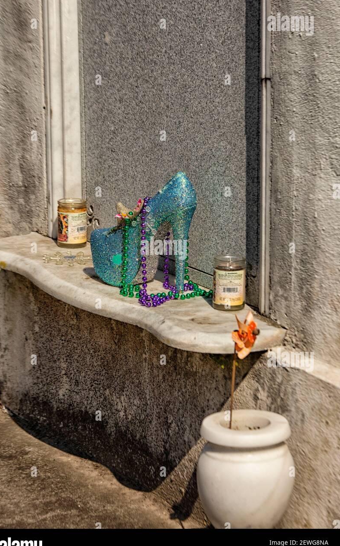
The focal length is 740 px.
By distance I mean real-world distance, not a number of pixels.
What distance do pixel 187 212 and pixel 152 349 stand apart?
57cm

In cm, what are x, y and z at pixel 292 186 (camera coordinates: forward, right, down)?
(230, 38, -27)

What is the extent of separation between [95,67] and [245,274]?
1410mm

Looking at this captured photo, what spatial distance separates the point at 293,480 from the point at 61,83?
2263 millimetres

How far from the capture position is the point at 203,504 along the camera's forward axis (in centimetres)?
226

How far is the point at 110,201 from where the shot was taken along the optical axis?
3457mm

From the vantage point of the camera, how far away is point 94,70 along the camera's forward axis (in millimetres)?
3468

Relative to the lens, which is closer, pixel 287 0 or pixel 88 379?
pixel 287 0

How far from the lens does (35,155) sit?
12.5ft

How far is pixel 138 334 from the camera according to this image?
9.84ft

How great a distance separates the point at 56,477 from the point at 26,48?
2097 mm

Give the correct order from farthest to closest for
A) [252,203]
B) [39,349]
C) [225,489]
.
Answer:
[39,349], [252,203], [225,489]

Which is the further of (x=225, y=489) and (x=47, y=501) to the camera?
(x=47, y=501)

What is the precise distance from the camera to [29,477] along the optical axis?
3.22 metres

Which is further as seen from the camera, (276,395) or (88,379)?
(88,379)

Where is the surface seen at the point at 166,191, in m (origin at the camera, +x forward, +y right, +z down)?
(2.71, -0.01, -0.30)

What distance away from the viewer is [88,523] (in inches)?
112

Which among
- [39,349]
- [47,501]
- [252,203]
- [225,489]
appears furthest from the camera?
[39,349]

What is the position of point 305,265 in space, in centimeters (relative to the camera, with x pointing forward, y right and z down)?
(229, 42, -2)

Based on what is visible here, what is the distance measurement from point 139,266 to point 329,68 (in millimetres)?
1088

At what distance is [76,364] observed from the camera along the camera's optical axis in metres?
3.44

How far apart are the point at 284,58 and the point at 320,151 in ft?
1.06

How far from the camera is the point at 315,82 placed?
7.14ft
